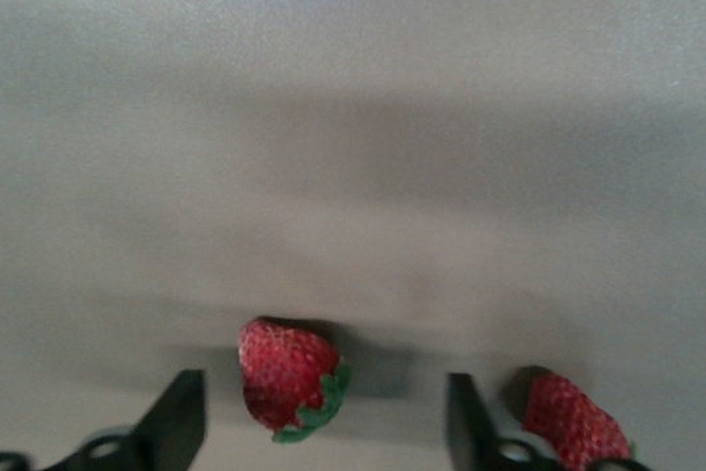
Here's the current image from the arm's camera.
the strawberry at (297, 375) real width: 39 mm.
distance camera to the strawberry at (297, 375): 146 mm.
